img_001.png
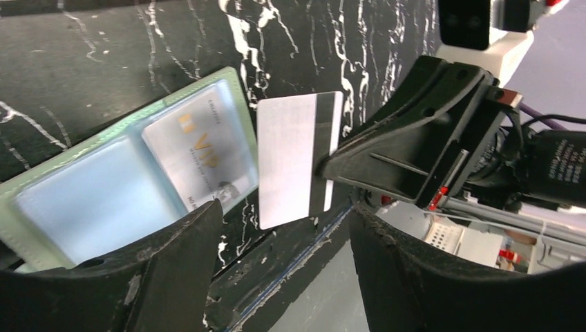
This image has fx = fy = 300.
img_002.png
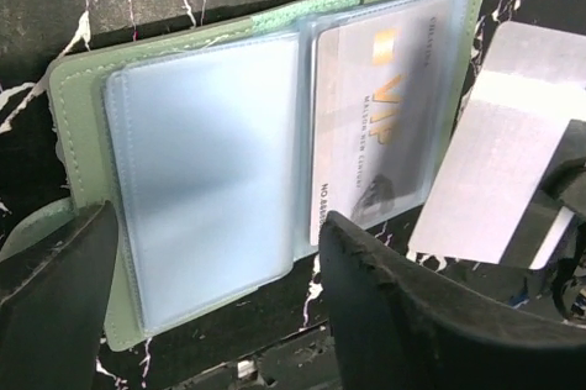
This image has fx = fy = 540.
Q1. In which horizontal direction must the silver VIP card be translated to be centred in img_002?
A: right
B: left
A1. B: left

